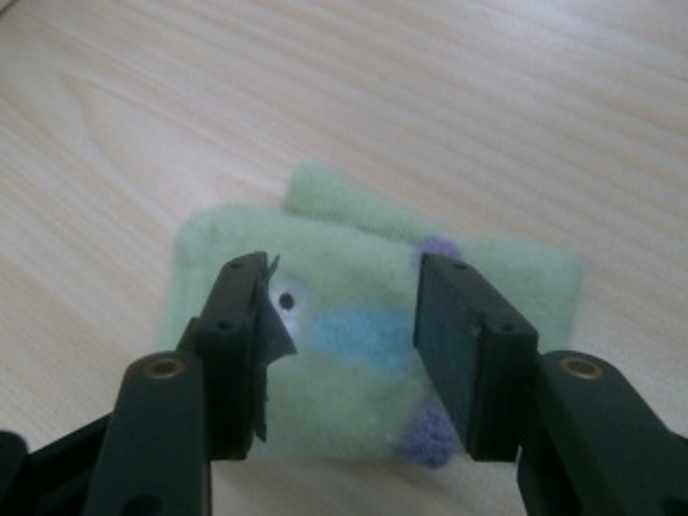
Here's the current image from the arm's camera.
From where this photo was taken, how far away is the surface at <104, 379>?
14.1 centimetres
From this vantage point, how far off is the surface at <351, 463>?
13.2 centimetres
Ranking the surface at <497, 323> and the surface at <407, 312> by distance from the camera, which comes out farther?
The surface at <407, 312>
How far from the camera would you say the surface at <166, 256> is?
15.5 centimetres
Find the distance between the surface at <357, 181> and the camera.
16.2 centimetres
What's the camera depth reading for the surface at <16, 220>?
16.1 centimetres
